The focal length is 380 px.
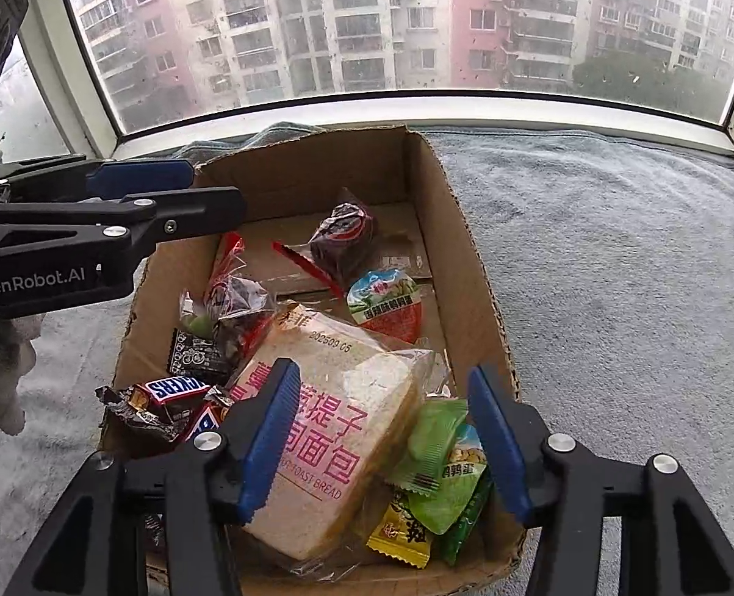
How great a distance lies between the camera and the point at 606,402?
0.172 meters

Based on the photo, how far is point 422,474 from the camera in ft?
0.466

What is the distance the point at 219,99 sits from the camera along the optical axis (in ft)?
1.187

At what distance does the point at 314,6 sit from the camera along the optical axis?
27.8 cm

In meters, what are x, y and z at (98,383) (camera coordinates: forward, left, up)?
(0.213, 0.190, -0.063)

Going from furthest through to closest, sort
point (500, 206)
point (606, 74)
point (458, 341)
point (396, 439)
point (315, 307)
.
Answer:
point (606, 74) → point (500, 206) → point (315, 307) → point (458, 341) → point (396, 439)

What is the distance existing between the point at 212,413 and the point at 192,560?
95 mm

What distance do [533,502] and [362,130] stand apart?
23.5cm

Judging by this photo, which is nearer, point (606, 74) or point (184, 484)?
point (184, 484)

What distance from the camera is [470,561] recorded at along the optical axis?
4.93 inches

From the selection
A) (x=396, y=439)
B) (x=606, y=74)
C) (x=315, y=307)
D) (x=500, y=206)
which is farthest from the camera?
(x=606, y=74)

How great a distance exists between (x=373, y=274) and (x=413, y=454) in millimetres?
104

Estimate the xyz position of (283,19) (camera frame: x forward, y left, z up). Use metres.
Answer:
(0.288, 0.085, 0.271)

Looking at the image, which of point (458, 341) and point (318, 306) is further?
point (318, 306)

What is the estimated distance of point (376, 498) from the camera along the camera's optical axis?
0.144m

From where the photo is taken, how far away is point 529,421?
0.274ft

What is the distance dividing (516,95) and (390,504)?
0.386m

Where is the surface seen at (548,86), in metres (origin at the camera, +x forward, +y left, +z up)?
(0.323, -0.194, 0.225)

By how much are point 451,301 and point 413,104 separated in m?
0.245

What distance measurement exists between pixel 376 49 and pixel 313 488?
0.369m

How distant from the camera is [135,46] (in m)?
0.294

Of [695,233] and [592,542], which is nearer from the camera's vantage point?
[592,542]

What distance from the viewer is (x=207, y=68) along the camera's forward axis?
32.9cm
